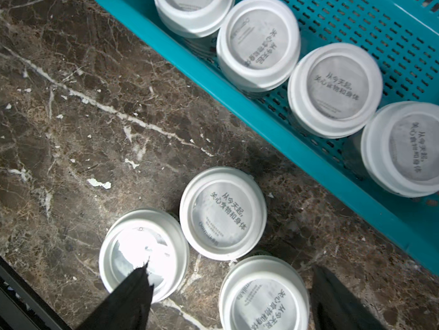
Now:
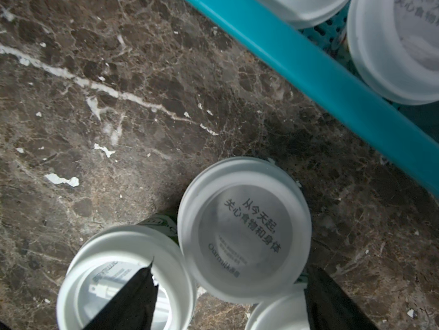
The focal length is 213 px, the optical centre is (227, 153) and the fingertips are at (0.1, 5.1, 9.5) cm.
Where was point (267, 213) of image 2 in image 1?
[238, 203]
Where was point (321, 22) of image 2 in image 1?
[272, 88]
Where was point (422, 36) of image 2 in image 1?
[331, 98]
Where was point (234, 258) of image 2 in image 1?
[214, 231]
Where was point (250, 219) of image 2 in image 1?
[226, 206]
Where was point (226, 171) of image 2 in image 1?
[212, 173]
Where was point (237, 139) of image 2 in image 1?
[226, 159]
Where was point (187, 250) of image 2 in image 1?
[185, 222]
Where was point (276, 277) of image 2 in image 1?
[241, 245]
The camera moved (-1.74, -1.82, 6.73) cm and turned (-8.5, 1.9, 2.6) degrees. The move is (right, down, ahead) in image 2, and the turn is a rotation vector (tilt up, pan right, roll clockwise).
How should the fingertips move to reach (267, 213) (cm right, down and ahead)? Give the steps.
Same point in image 1: (238, 203)
Lens distortion: small
With the camera's turn undone = (238, 203) rotated by (8.5, -1.9, -2.6) degrees = (232, 170)
Parallax in y = 170 - 213 = -43 px
Pixels from centre = 170 - 153 = 17 px
Depth = (focal length · move down - pixels from centre · move ahead) / parallax = (213 · (-1.82) - 17 · 6.73) / (-43) = (-387.66 - 114.41) / (-43) = -502.07 / (-43) = 11.7 cm
Right of the camera ≈ 2.2 cm
Down from the camera ≈ 3.0 cm
Offset = (right, down, depth) - fingertips = (2.2, 3.0, 11.7) - (0.1, 5.1, 9.5) = (2.1, -2.1, 2.2) cm
Between the fingers? no
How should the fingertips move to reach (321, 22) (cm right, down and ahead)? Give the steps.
Same point in image 1: (272, 88)
Lens distortion: small
With the camera's turn undone = (272, 88) rotated by (8.5, -1.9, -2.6) degrees = (263, 50)
Parallax in x = 263 - 321 = -58 px
Pixels from centre = 263 - 227 = 36 px
Depth = (focal length · move right - pixels from centre · move ahead) / parallax = (213 · (-1.74) - 36 · 6.73) / (-58) = (-370.62 - 242.28) / (-58) = -612.9 / (-58) = 10.6 cm
Right of the camera ≈ 4.7 cm
Down from the camera ≈ -6.1 cm
Offset = (right, down, depth) - fingertips = (4.7, -6.1, 10.6) - (0.1, 5.1, 9.5) = (4.6, -11.2, 1.1) cm
Between the fingers? no
